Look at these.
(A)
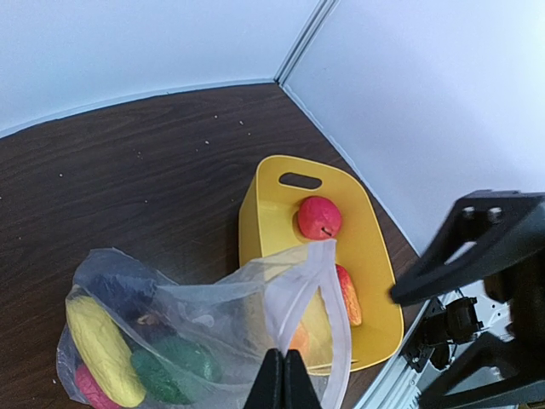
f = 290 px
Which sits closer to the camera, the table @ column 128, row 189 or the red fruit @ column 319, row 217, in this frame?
Of the table @ column 128, row 189 and the red fruit @ column 319, row 217, the lower depth value goes to the table.
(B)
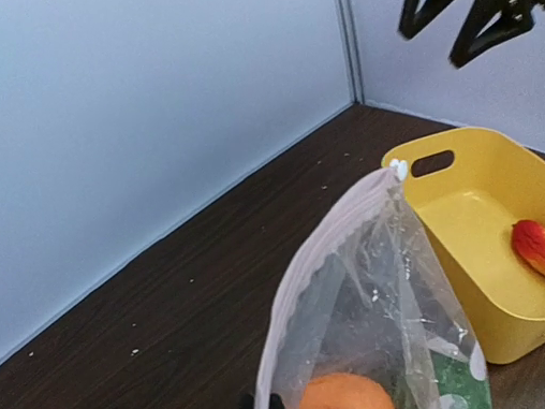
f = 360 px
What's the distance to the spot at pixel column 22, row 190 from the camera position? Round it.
The depth of the spot at pixel column 22, row 190 is 46 cm.
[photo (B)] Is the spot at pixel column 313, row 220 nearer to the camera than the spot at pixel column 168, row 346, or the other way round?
Of the spot at pixel column 168, row 346 and the spot at pixel column 313, row 220, the one in front from the camera's view is the spot at pixel column 168, row 346.
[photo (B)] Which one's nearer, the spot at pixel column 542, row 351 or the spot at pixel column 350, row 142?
Of the two, the spot at pixel column 542, row 351 and the spot at pixel column 350, row 142, the one nearest the camera is the spot at pixel column 542, row 351.
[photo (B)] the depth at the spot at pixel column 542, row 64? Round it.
The distance between the camera and the spot at pixel column 542, row 64 comes out to 53 cm.
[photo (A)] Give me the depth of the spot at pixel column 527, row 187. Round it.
The spot at pixel column 527, row 187 sits 46 cm from the camera.
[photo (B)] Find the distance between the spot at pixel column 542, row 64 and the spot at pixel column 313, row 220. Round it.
Straight-line distance, the spot at pixel column 542, row 64 to the spot at pixel column 313, row 220: 54 cm.
